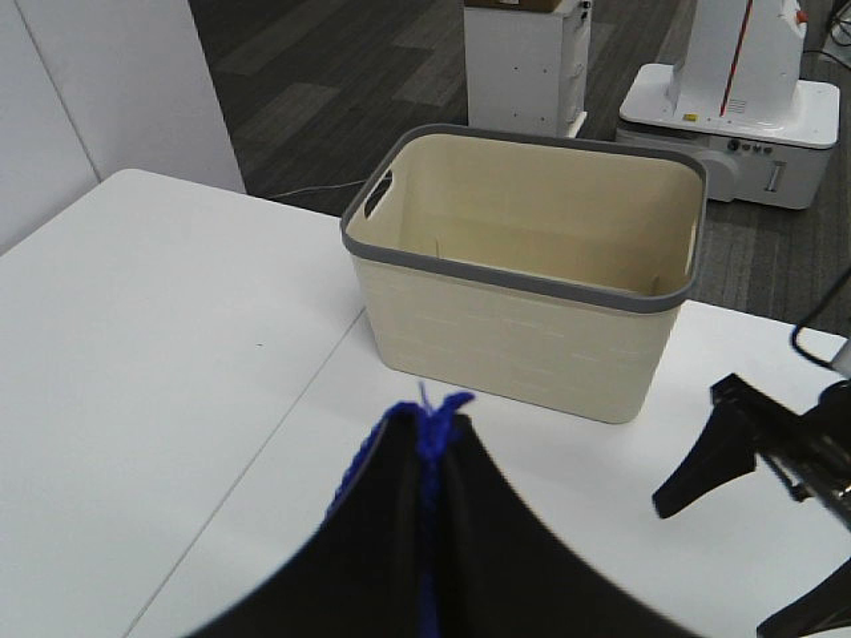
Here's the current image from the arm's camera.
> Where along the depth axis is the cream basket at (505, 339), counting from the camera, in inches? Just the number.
27
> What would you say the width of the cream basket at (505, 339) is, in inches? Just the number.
14
